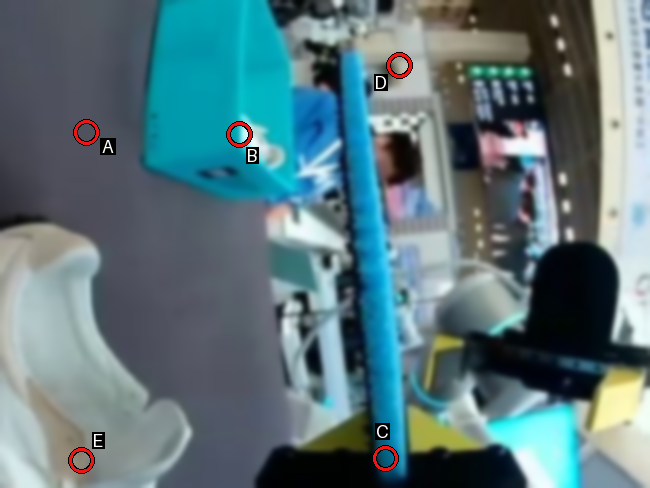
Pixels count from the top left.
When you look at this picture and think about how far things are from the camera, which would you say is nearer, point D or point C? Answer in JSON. {"value": "point C"}
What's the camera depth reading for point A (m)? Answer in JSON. {"value_m": 0.360}
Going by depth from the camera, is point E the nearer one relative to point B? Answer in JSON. {"value": true}
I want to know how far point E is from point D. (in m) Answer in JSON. {"value_m": 7.841}
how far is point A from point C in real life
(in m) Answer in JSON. {"value_m": 0.422}
